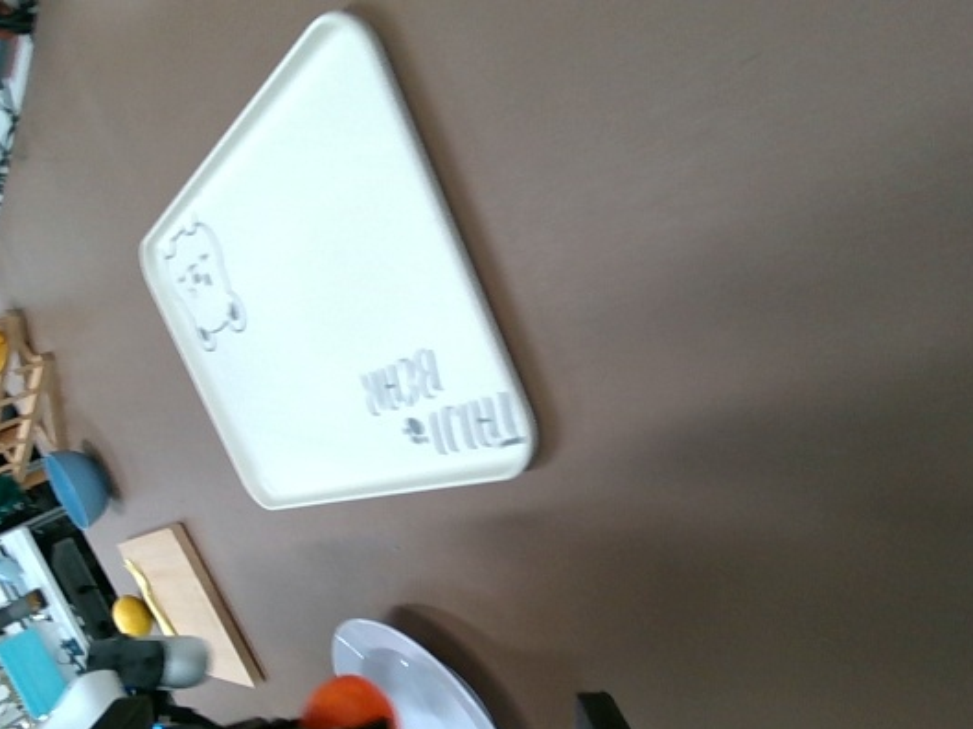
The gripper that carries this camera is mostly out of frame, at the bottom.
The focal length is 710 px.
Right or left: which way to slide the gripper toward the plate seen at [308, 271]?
left
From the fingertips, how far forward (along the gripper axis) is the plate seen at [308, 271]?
around 33 centimeters
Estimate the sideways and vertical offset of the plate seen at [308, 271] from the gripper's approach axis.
left: 6 centimeters, up: 14 centimeters
